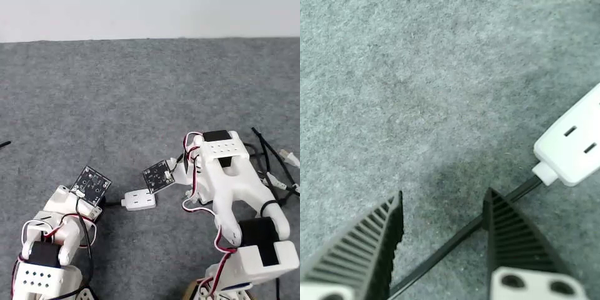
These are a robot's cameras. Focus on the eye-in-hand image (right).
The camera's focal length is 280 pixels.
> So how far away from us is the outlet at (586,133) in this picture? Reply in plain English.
Roughly 14.0cm.
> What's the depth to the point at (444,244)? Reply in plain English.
About 15.8cm.
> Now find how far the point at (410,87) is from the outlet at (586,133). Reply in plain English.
Around 11.8cm, point to point.
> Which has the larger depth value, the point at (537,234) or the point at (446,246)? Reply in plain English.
The point at (446,246), I'd say.
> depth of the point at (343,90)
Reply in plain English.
It's 21.7cm away.
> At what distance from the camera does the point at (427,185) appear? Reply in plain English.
The camera is 17.3cm from the point at (427,185).
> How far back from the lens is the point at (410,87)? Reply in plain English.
Roughly 20.2cm.
